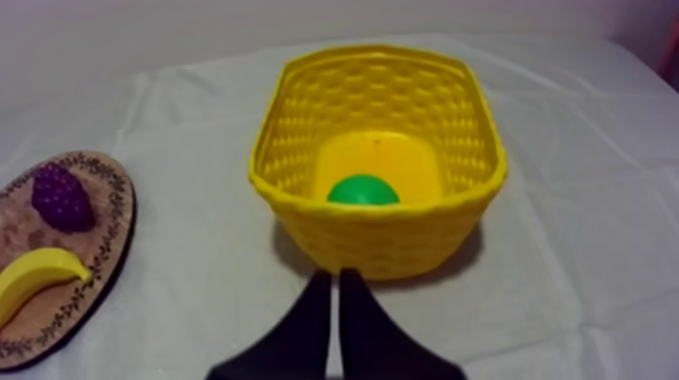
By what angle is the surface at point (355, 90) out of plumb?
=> Roughly 3°
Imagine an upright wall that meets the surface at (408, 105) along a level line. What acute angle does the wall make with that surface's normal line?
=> Roughly 83°
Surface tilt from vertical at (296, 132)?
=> Roughly 17°
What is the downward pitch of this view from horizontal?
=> Roughly 46°
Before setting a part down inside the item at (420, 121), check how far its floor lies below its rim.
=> Roughly 10.2 cm
